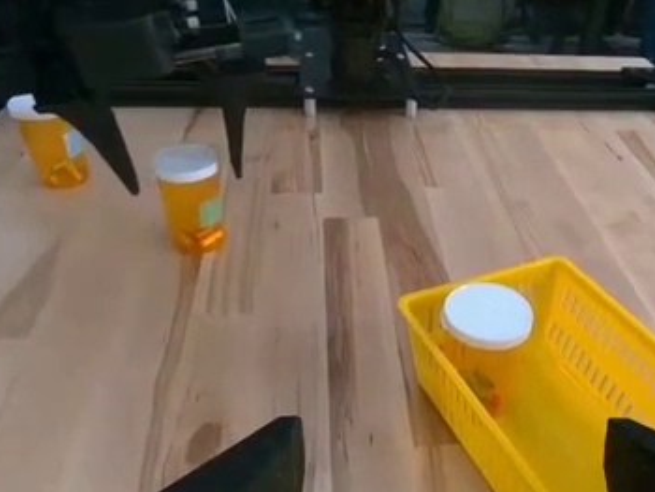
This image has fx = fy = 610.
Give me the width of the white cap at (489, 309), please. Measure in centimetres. Best guess: 4.5 centimetres.
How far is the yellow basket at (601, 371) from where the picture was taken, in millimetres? The yellow basket at (601, 371) sits about 349 millimetres away.
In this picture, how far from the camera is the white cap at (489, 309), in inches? I'd estimate 12.0 inches.
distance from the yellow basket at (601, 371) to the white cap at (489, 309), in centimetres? Approximately 9.0 centimetres.
